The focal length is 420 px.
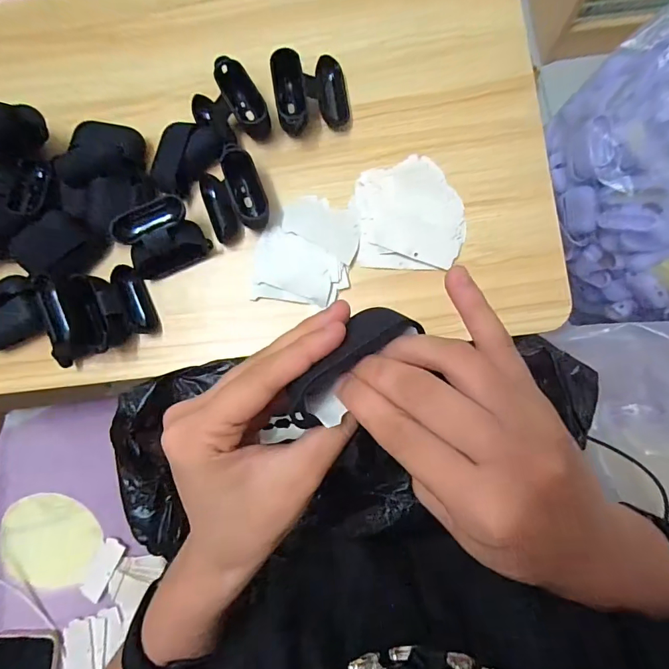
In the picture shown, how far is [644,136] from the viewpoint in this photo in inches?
21.43

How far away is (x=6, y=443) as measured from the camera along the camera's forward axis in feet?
1.693

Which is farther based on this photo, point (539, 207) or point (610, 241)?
point (610, 241)

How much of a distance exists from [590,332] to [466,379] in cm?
38.7

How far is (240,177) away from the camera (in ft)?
1.253

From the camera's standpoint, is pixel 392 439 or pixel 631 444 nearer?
pixel 392 439

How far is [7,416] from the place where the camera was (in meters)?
0.521

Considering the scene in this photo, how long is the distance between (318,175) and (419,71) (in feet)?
0.424

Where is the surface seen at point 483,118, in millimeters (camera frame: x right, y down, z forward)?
(131, -190, 370)

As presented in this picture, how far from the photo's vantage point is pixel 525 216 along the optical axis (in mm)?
369

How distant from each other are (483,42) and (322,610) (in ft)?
1.563

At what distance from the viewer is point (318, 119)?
0.384m

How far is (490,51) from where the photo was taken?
365 millimetres

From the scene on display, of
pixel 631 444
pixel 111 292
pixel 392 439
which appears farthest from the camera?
pixel 631 444

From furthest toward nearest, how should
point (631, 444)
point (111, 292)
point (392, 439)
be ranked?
point (631, 444), point (111, 292), point (392, 439)

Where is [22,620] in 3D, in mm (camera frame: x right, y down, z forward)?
(-354, 325, 479)

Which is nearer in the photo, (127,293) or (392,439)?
(392,439)

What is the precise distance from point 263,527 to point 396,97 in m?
0.372

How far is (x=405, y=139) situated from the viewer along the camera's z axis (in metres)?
0.385

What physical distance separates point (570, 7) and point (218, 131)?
1010mm

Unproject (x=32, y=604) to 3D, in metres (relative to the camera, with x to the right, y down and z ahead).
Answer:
(-0.344, 0.309, 0.482)

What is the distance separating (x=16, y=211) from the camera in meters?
0.341

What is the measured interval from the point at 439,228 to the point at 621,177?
325 millimetres
